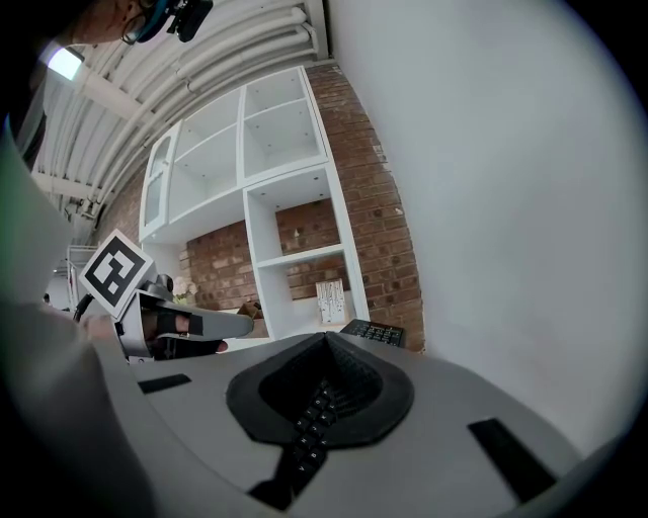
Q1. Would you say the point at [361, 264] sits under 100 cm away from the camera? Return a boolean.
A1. true

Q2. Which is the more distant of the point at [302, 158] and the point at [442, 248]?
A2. It would be the point at [302, 158].

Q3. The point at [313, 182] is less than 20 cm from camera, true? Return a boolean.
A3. false

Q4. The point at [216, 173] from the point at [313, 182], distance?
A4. About 63.4 cm apart.

